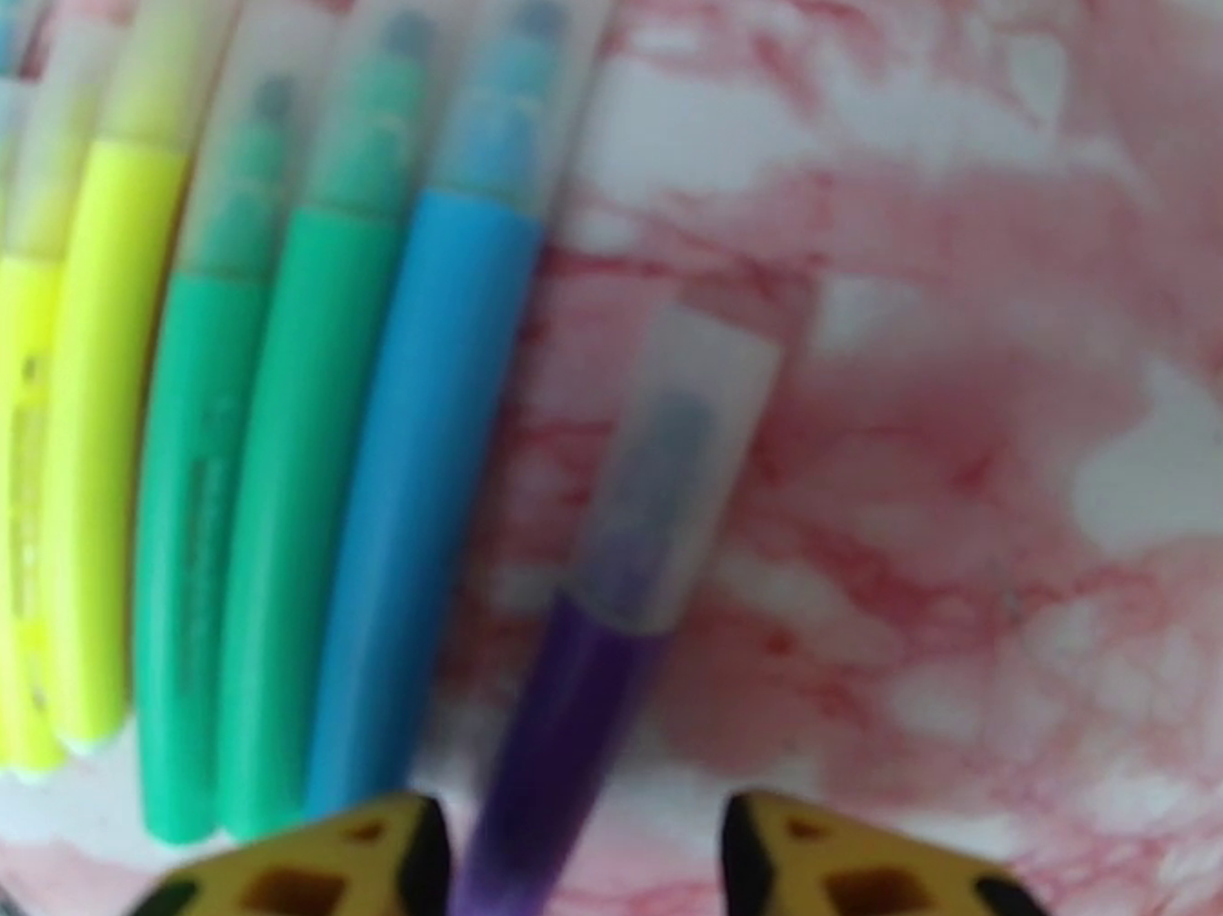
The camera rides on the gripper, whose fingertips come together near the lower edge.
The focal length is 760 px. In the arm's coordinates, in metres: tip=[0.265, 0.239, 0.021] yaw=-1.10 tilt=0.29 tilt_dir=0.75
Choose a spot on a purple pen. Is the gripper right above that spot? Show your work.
Purple pen: at (567, 738)
Spot straight below the gripper: (612, 799)
Offset right in the image: about -0.006 m
Offset up in the image: about 0.013 m
Image right, in the arm's axes = (cos(yaw), sin(yaw)) = (cos(-1.10), sin(-1.10)) = (0.454, -0.891)
Image up, in the arm's axes = (-sin(yaw), cos(yaw)) = (0.891, 0.454)
Move = offset right * image right + offset up * image up = -0.006 * (0.454, -0.891) + 0.013 * (0.891, 0.454) = (0.009, 0.011) m
New position = tip + move = (0.265, 0.239) + (0.009, 0.011) = (0.274, 0.250) m
Distance to move = sqrt(0.009^2 + 0.011^2) = 0.014 m
Lined up (within 0.02 m)? 0.014 < 0.02, so yes
